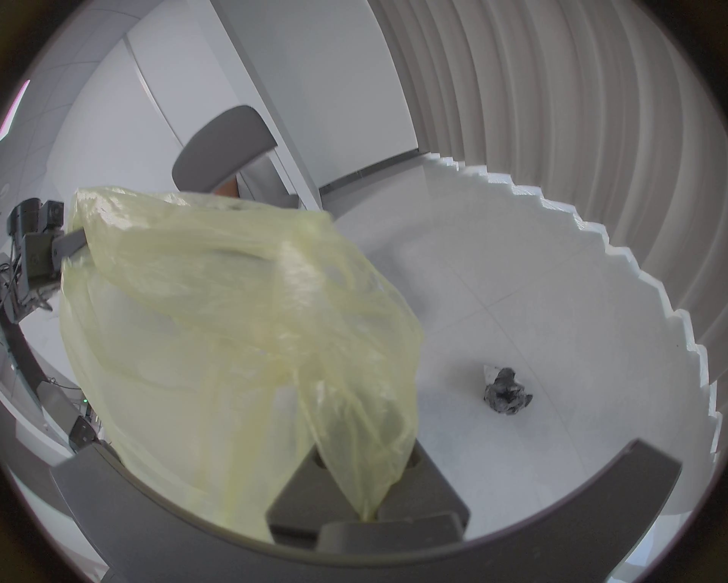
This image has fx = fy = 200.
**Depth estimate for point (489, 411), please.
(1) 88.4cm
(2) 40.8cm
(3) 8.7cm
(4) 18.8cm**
2

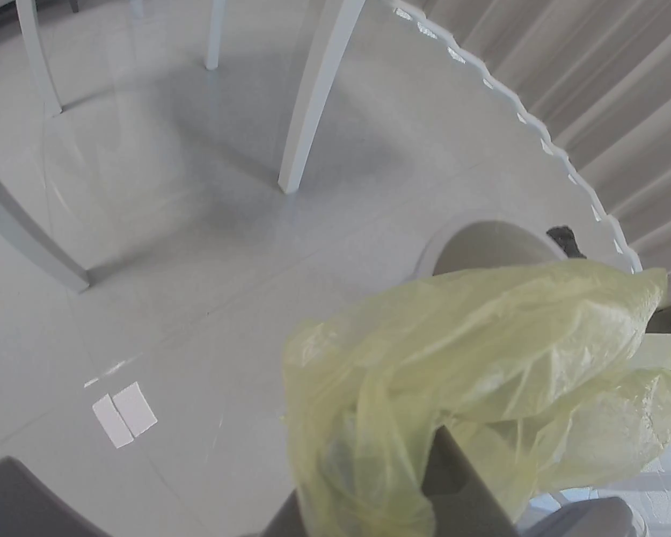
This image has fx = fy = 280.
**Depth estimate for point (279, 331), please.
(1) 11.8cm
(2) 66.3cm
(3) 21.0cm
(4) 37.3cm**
4

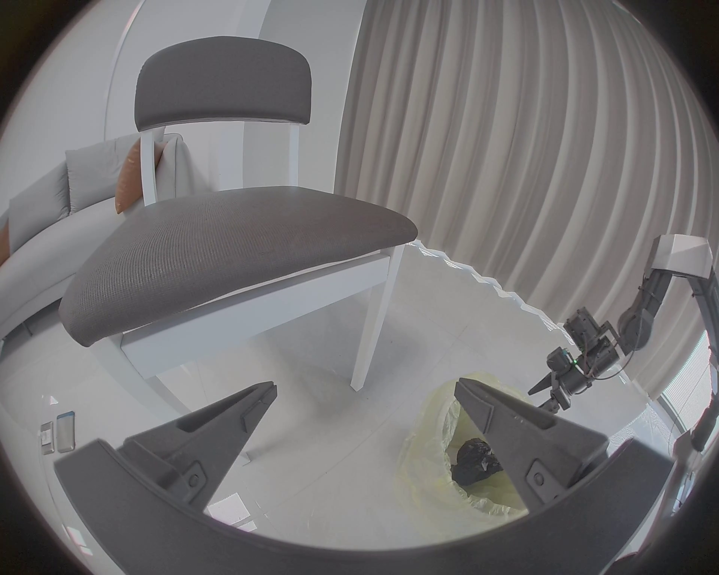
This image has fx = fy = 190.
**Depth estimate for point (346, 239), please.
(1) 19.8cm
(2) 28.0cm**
1

